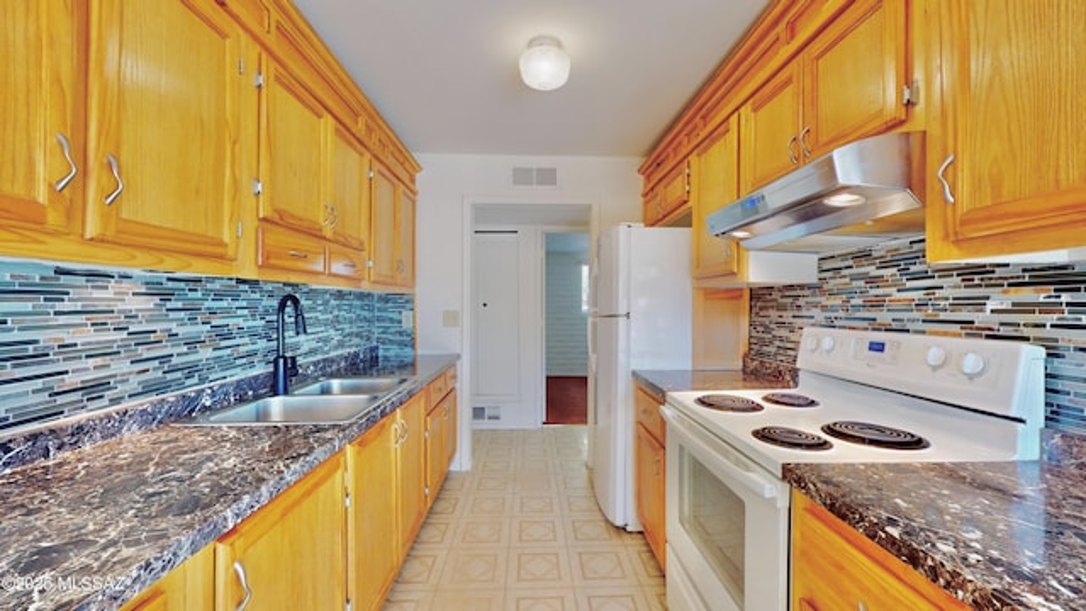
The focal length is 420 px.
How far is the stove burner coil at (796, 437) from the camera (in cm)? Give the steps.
Endpoints: (752, 431), (831, 446)
Physical span ~ 20.1 cm
Apparent span = sqrt((831 - 752)**2 + (446 - 431)**2) = 80 px
Depth = focal length * physical span / apparent span = 420 * 20.1 / 80 = 105.5 cm
